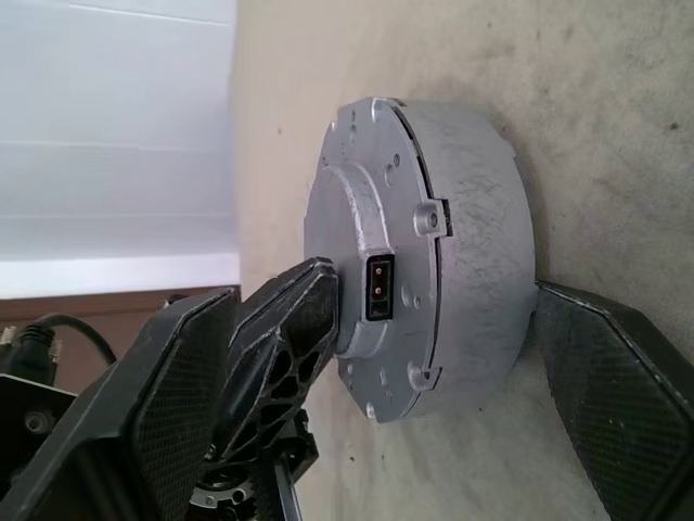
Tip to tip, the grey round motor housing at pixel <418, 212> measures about 8 centimeters.
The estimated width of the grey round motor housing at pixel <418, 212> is 5 centimeters.
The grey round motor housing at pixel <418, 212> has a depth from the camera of 9 centimeters.
